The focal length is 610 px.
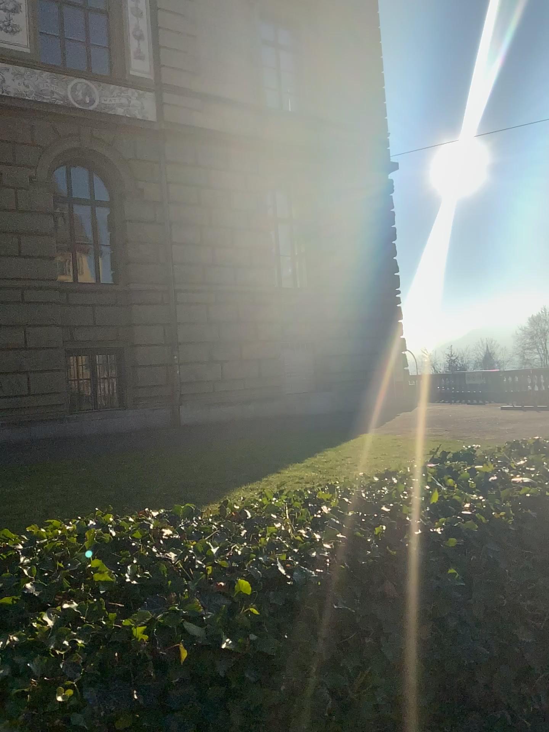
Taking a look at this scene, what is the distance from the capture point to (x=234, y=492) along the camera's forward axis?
6.98 ft

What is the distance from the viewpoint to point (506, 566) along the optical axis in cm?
170

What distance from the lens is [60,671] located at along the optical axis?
1080mm

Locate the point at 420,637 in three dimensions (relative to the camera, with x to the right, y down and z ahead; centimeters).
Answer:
(35, 66, 144)

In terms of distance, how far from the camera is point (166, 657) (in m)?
1.16

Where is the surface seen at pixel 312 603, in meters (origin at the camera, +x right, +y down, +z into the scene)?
(0.09, 0.57, 1.40)

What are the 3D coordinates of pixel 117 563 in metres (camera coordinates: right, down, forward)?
(-0.37, 0.49, 1.46)

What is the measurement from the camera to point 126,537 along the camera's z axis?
160 cm

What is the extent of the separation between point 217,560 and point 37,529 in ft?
1.71

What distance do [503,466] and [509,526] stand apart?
1.71 ft

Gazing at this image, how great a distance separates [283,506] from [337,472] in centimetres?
64

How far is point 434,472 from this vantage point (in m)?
2.29

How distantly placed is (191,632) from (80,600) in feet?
0.87

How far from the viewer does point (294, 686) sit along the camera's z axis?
1203 mm

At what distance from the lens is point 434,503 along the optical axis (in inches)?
73.9

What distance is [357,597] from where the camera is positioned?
4.84ft
